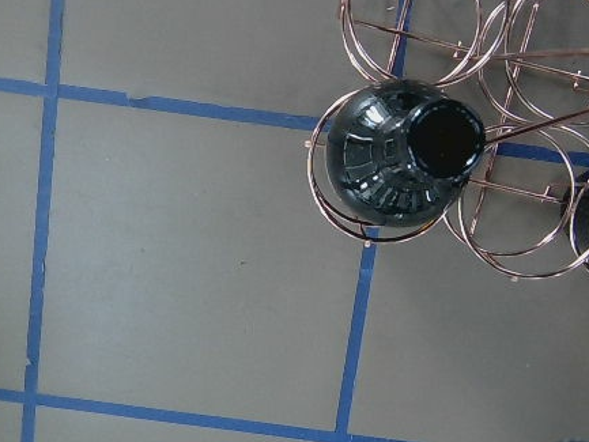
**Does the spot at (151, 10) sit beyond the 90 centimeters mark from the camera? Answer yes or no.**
No.

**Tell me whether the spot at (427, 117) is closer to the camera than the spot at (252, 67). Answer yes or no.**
Yes.

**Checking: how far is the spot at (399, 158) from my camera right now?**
21.3 centimeters.

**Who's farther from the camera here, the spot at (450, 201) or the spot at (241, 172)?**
The spot at (241, 172).

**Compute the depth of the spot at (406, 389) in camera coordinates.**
48.3 centimeters.

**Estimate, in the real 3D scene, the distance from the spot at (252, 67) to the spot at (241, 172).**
7.5 centimeters.

